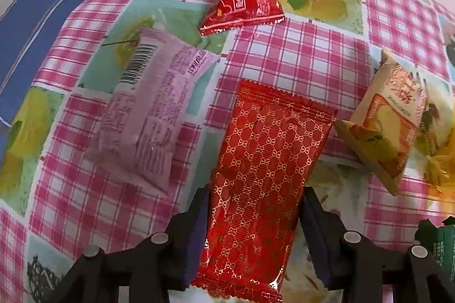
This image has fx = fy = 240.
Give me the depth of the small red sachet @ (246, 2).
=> 17 centimetres.
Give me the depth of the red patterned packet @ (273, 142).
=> 12 centimetres.
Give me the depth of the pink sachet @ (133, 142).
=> 11 centimetres.
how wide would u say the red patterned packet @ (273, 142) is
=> 5 centimetres.
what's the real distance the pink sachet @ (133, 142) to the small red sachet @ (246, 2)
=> 13 centimetres.
